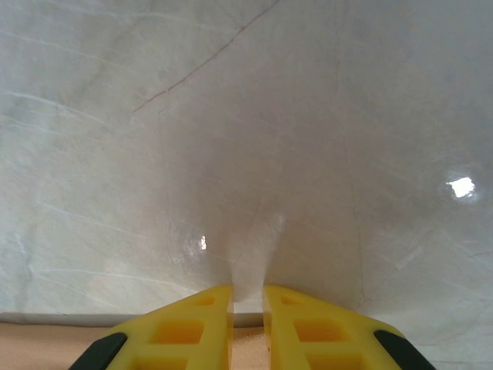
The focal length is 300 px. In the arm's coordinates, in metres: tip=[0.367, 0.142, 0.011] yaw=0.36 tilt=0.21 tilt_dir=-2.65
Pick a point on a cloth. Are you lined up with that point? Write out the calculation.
Cloth: at (40, 347)
Going straight down, the gripper lands at: (248, 299)
Error right in the image ≈ -0.089 m
Error up in the image ≈ -0.043 m
Image right, in the arm's axes = (cos(yaw), sin(yaw)) = (cos(0.36), sin(0.36)) = (0.936, 0.352)
Image up, in the arm's axes = (-sin(yaw), cos(yaw)) = (-0.352, 0.936)
Move = error right × image right + error up × image up = -0.089 × (0.936, 0.352) + (-0.043) × (-0.352, 0.936) = (-0.068, -0.072) m
Target = tip + move = (0.367, 0.142) + (-0.068, -0.072) = (0.299, 0.070) m
Distance to move = √((-0.068)² + (-0.072)²) = 0.099 m
Lined up (within 0.02 m)? 0.099 ≥ 0.02, so no
